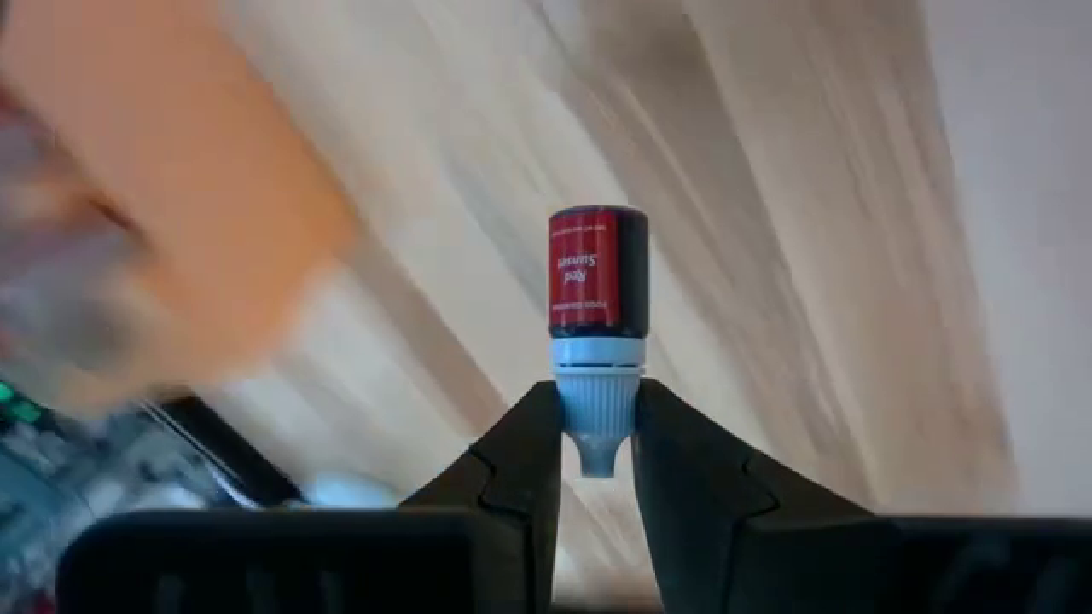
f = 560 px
depth from camera for the small vial
No need to be exact. Tell me briefly.

Maybe 10cm.

I'm curious how long the small vial is. No need to be exact. Tell me briefly.

Roughly 5cm.

Can the hand, opened 2.7cm, get around the small vial?

Yep.

